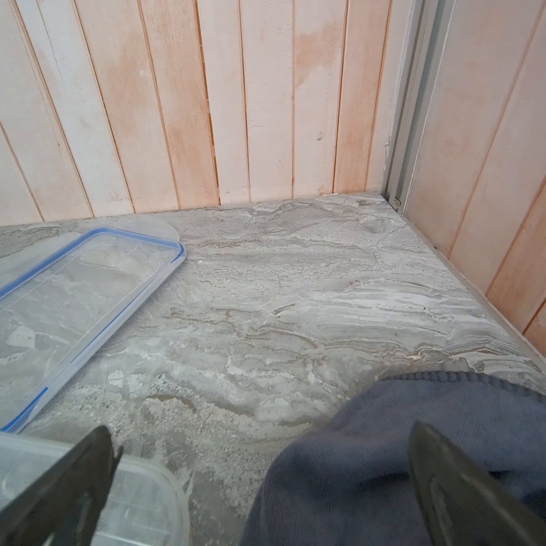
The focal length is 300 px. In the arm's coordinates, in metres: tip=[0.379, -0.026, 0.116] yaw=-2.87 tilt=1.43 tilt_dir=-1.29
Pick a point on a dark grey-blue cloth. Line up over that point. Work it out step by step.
Dark grey-blue cloth: at (336, 492)
Going straight down, the gripper lands at: (276, 525)
Error right in the picture ≈ 0.027 m
Error up in the picture ≈ 0.010 m
Picture right, in the arm's axes = (cos(yaw), sin(yaw)) = (cos(-2.87), sin(-2.87)) = (-0.963, -0.268)
Picture up, in the arm's axes = (-sin(yaw), cos(yaw)) = (0.268, -0.963)
Move = error right × picture right + error up × picture up = 0.027 × (-0.963, -0.268) + 0.010 × (0.268, -0.963) = (-0.023, -0.017) m
Target = tip + move = (0.379, -0.026) + (-0.023, -0.017) = (0.356, -0.043) m
Length of the move = √((-0.023)² + (-0.017)²) = 0.029 m
Lined up to begin with (within 0.02 m)? 0.029 ≥ 0.02, so no
